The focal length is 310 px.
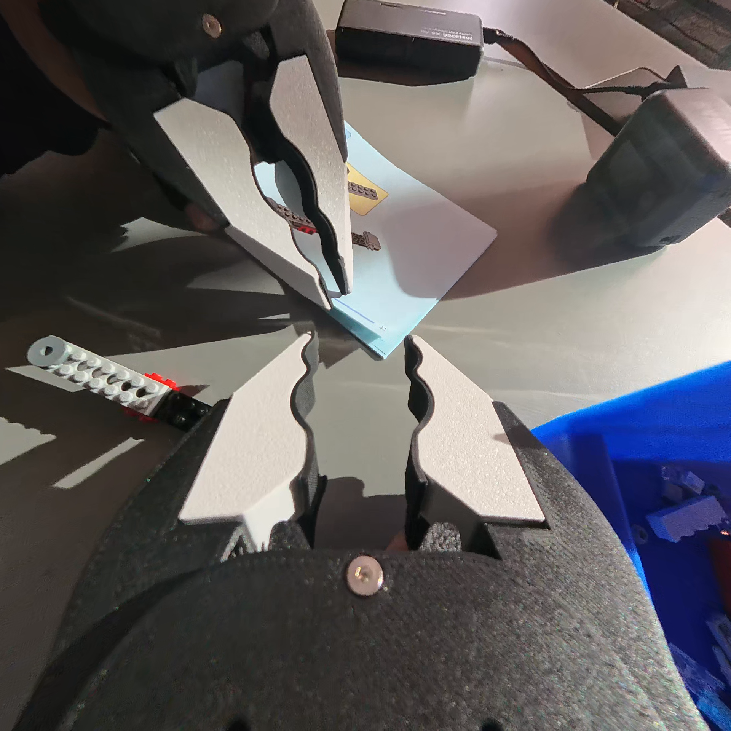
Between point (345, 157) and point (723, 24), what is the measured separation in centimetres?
372.8

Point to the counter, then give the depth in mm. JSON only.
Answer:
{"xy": [534, 356], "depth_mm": 182}

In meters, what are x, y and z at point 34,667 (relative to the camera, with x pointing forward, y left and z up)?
(0.119, 0.128, -0.117)

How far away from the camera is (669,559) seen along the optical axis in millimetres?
143

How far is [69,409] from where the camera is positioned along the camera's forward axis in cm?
15.5

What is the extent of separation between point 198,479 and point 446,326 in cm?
15.3

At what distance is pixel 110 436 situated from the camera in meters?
0.152

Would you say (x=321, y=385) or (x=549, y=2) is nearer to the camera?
(x=321, y=385)

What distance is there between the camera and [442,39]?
10.23 inches

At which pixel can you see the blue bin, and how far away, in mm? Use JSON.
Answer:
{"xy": [652, 454], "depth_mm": 150}

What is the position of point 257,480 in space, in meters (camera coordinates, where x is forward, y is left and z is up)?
(0.069, 0.024, -0.026)

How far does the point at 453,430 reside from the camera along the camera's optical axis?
8.4 cm

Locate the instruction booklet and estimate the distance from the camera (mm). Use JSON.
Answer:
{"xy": [415, 269], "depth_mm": 200}

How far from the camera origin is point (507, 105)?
0.888 feet

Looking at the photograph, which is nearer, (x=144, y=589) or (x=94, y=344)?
(x=144, y=589)

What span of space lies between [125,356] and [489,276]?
0.726 ft

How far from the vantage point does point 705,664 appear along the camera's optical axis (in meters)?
0.130

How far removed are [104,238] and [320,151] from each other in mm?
156

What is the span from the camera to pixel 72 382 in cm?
14.5

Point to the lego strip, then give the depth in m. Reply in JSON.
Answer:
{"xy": [114, 379], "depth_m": 0.151}

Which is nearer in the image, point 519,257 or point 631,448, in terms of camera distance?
point 631,448
